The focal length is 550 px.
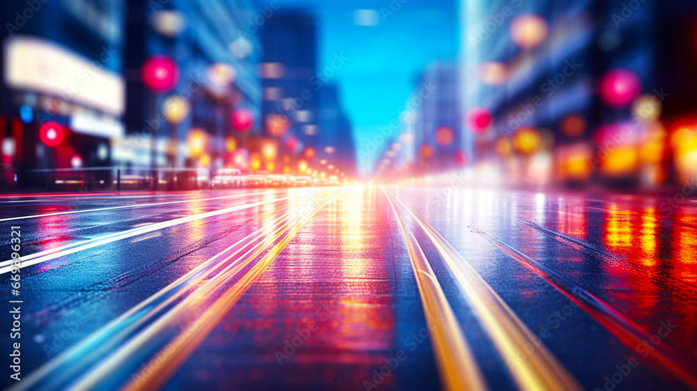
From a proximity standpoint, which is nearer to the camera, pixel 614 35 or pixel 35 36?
pixel 35 36

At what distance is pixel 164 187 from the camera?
38.2 metres

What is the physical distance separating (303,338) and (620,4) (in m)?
43.0

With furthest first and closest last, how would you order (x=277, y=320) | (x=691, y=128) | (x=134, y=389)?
1. (x=691, y=128)
2. (x=277, y=320)
3. (x=134, y=389)

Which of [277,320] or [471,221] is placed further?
[471,221]

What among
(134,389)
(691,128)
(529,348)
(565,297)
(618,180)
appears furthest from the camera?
(618,180)

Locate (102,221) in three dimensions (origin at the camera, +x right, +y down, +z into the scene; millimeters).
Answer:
(-6091, 657, 13680)

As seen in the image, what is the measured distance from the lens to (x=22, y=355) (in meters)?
3.74

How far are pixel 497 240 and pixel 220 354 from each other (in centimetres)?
756

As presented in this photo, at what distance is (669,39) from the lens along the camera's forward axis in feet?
109

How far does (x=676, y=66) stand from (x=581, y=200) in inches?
463

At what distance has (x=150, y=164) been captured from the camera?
49.7m

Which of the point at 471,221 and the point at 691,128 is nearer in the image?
the point at 471,221

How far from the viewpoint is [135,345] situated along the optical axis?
3.86m

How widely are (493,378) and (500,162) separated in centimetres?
7353

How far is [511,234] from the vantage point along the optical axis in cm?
1157

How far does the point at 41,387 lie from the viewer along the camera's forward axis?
124 inches

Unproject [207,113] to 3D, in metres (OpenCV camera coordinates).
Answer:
(-17.23, -9.96, 67.38)

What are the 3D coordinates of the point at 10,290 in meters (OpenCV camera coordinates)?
(-3.54, 0.99, 5.79)

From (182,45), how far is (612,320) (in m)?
59.3

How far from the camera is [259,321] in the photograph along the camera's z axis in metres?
4.56

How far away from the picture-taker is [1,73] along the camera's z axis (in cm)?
3062

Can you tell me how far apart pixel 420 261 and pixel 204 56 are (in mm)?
63445
